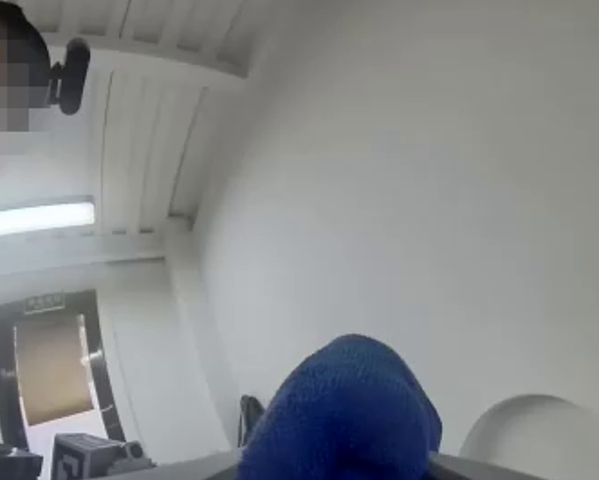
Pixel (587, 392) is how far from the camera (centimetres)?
24 centimetres
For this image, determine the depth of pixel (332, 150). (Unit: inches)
34 inches
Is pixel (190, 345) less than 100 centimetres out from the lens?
No
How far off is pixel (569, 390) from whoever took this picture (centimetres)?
26 centimetres
